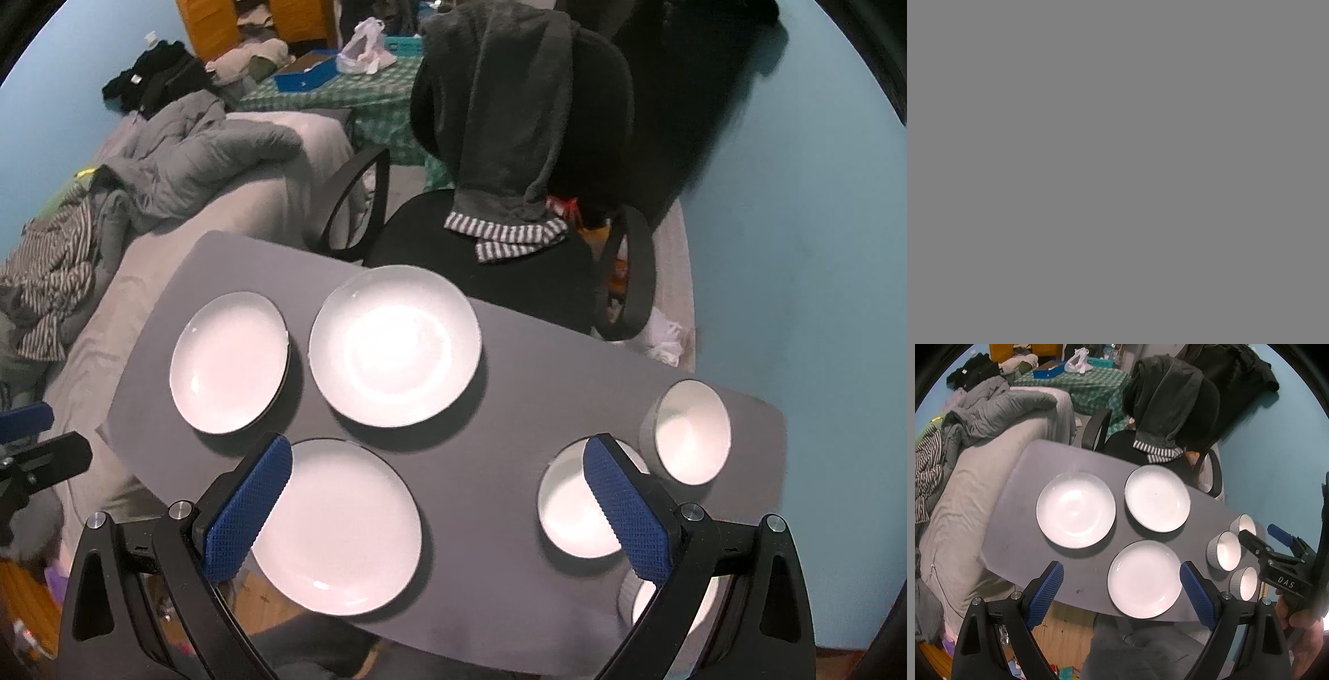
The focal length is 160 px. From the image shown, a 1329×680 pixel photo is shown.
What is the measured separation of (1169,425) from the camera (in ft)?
2.097

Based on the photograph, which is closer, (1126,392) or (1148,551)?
(1148,551)

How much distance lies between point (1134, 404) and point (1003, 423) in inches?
26.40

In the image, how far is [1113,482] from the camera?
0.376 m

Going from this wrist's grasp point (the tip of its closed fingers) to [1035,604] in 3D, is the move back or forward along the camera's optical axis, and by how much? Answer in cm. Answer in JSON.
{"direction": "back", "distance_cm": 5.9}

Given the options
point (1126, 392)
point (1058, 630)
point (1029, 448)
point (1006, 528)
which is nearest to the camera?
point (1006, 528)

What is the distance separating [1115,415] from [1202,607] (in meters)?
1.441

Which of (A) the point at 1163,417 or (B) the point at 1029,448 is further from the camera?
(A) the point at 1163,417

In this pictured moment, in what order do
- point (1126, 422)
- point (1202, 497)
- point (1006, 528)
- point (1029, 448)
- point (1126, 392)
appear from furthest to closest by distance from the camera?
point (1126, 422) → point (1126, 392) → point (1202, 497) → point (1029, 448) → point (1006, 528)

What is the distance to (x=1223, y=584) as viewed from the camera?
0.370m

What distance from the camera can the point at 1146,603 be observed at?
310 mm

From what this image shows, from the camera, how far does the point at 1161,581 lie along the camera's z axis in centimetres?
33.2

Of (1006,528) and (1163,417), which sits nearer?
(1006,528)

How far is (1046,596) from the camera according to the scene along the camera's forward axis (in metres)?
0.084

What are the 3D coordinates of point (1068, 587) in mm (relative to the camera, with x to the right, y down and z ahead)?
(-113, 142, 294)

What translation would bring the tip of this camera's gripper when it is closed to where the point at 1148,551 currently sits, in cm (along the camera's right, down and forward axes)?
(5.8, 3.6, 20.6)

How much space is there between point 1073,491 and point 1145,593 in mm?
273

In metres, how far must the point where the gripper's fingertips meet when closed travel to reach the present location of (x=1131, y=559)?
0.203

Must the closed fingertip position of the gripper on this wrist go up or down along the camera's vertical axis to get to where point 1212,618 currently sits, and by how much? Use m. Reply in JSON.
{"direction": "down", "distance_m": 0.017}

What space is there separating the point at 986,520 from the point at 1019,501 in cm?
35.5

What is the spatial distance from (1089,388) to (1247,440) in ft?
4.042

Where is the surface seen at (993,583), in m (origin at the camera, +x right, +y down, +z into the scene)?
(-0.805, 0.402, 0.694)

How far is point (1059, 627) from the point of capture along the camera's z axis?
792 millimetres

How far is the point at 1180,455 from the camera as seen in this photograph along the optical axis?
2.369ft

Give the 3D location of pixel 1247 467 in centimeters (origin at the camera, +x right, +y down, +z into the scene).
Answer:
(68.5, -28.3, 64.5)

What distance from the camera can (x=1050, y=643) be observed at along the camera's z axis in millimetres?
740

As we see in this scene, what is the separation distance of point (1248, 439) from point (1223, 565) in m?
0.782
